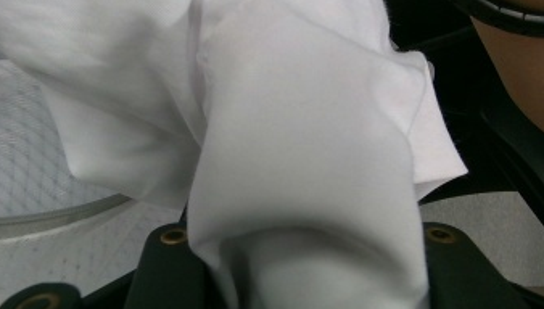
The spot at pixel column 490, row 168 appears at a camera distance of forty-three centimetres.
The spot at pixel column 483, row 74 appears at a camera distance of thirty-nine centimetres.
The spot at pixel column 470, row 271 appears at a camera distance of six centimetres.
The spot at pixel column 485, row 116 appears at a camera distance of thirty-seven centimetres.
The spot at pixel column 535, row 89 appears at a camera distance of twenty-one centimetres.
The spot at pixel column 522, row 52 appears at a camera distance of nineteen centimetres.
